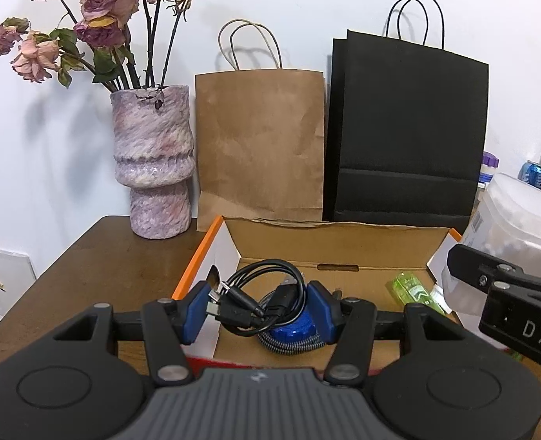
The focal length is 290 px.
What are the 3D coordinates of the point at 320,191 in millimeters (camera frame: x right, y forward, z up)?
(78, 456, 44)

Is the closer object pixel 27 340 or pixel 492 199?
pixel 492 199

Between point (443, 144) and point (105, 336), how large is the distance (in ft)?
1.534

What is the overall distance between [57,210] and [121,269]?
36.5 centimetres

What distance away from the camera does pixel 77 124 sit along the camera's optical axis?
0.484 meters

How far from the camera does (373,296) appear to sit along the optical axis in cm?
34.3

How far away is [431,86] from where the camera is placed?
1.152ft

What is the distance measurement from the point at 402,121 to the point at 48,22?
721 mm

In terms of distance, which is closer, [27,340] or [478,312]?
[478,312]

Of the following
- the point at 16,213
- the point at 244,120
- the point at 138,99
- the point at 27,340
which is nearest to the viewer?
the point at 27,340

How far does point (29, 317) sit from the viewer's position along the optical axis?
0.841 ft

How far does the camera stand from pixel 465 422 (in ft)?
0.120

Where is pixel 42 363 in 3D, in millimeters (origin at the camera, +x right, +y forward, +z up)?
(-55, 49, -35)

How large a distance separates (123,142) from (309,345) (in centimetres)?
36.4

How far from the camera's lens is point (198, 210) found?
0.490m

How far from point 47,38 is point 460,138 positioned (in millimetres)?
619

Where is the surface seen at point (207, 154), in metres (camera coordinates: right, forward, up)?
(-0.102, 0.463, 0.106)

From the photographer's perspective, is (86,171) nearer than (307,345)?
No

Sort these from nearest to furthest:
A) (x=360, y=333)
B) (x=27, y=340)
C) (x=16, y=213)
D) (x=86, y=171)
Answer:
(x=360, y=333), (x=27, y=340), (x=86, y=171), (x=16, y=213)

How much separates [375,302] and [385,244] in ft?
0.285

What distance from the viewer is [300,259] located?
1.313ft

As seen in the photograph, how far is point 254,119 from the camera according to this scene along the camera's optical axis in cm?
42.8

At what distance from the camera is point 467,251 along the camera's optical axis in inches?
5.19
